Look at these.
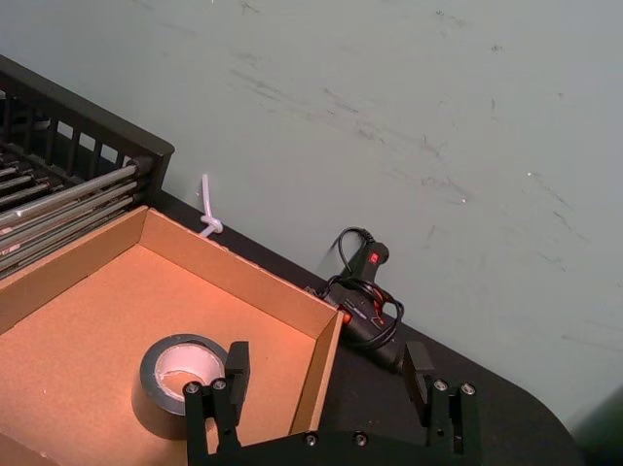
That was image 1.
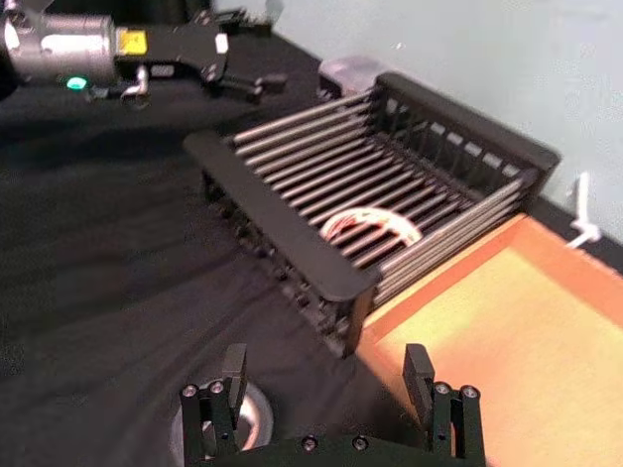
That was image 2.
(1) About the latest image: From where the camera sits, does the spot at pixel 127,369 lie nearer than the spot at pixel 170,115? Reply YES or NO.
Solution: YES
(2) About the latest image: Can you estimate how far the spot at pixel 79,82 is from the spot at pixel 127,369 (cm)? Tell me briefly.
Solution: approx 25.7 cm
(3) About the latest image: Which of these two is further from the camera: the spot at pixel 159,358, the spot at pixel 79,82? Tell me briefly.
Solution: Probably the spot at pixel 79,82.
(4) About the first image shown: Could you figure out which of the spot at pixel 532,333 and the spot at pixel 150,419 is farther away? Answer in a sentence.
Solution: I'd go with the spot at pixel 532,333.
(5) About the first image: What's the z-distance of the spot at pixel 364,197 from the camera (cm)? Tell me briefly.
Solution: Approximately 39.9 cm.
